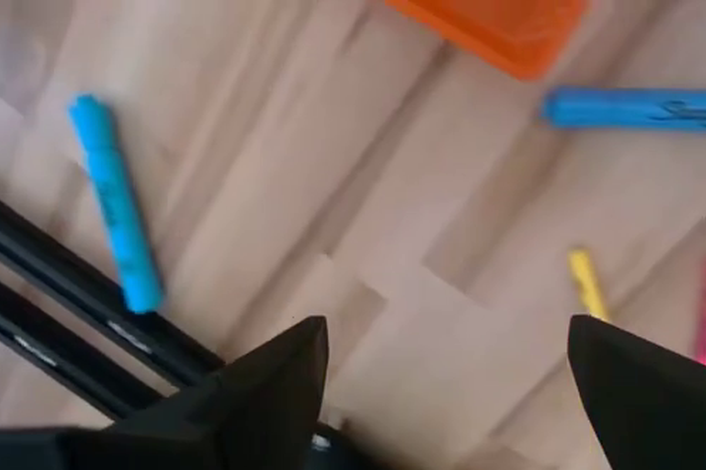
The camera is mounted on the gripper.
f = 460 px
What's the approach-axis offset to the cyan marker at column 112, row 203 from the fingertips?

approx. 5.8in

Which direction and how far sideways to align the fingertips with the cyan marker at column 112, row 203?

left by 6.9in

